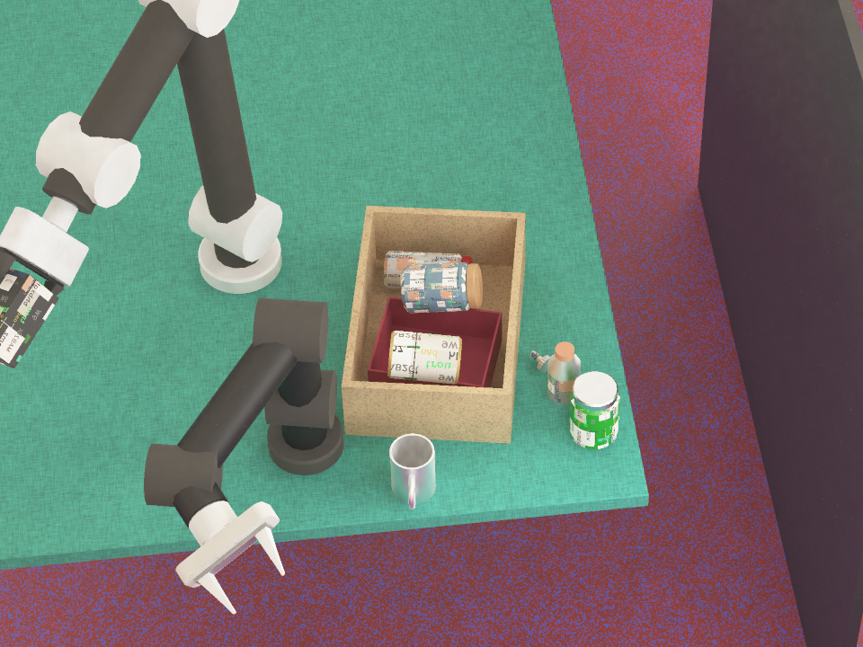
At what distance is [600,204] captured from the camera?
17.579ft

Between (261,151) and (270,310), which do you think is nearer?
(270,310)

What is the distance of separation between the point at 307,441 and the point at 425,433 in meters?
0.19

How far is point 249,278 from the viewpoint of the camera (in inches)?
164.46

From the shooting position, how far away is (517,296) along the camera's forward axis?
402.4 cm

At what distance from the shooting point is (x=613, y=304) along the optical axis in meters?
5.18

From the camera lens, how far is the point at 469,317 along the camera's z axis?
408.8cm

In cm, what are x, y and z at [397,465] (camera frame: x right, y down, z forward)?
(-5.1, 21.5, 385.4)

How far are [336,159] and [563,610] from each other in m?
0.96

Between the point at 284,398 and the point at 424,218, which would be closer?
the point at 284,398

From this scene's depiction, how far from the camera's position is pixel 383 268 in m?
4.23

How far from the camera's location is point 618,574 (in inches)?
186.98

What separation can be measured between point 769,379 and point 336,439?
1.11 metres

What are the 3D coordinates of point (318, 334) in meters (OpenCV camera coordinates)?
(-0.163, 0.016, 3.692)

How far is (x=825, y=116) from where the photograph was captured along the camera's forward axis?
13.257ft

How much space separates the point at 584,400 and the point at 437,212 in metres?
0.45

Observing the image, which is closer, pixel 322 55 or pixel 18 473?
pixel 18 473
